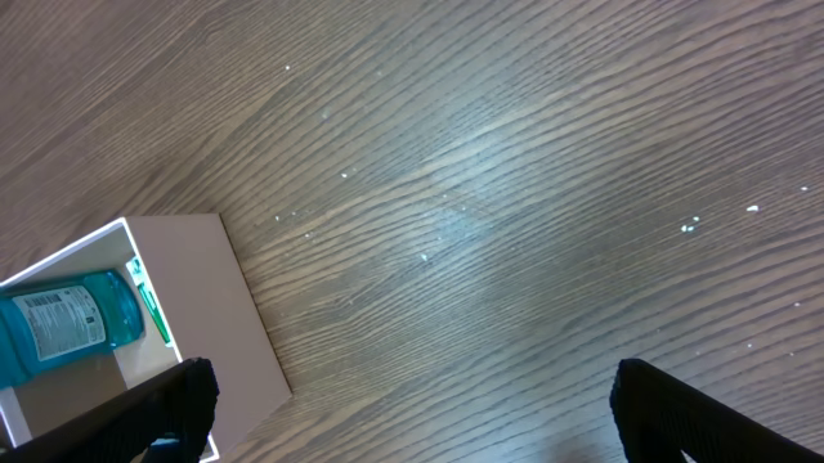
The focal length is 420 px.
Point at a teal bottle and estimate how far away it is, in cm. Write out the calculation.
Position in the image: (70, 317)
Edges: (53, 282), (73, 361)
Span in the image = √((73 - 53)² + (361 - 282)²) = 81 px
Real span ≈ 7.4 cm
Depth = focal length × real span / span in the image = 420 × 7.4 / 81 = 38.4 cm
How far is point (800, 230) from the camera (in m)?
0.283
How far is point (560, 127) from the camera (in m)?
0.318
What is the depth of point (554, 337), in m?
0.328
